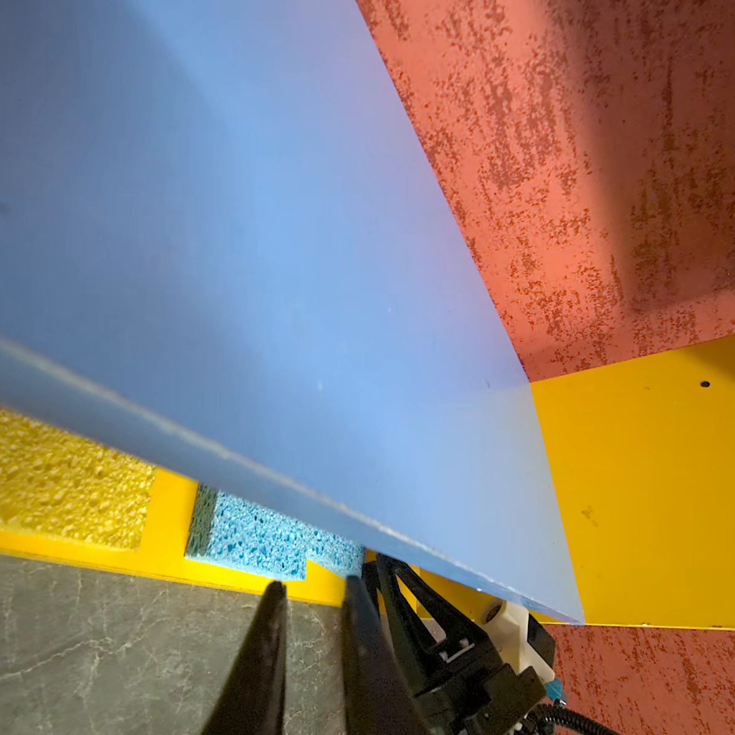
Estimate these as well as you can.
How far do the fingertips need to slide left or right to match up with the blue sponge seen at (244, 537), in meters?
left: 0.036

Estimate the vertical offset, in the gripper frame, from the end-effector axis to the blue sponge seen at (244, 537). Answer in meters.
down: 0.078

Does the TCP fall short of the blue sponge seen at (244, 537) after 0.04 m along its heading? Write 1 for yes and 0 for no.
1

